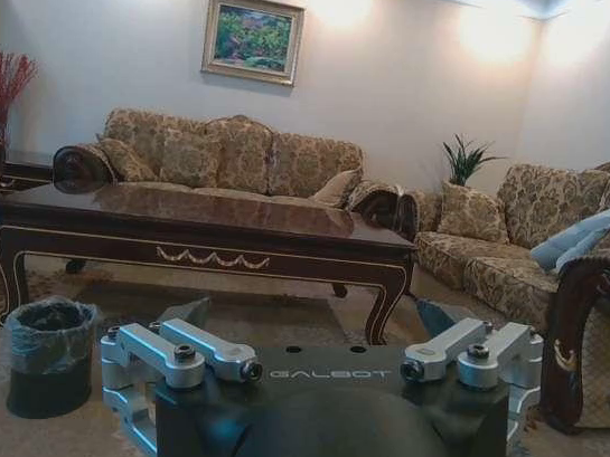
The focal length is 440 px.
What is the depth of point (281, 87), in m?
3.748
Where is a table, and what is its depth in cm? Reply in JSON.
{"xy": [199, 231], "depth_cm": 174.4}
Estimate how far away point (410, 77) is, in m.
3.884
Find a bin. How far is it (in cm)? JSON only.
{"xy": [48, 355], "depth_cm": 120.6}
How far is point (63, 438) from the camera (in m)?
1.167
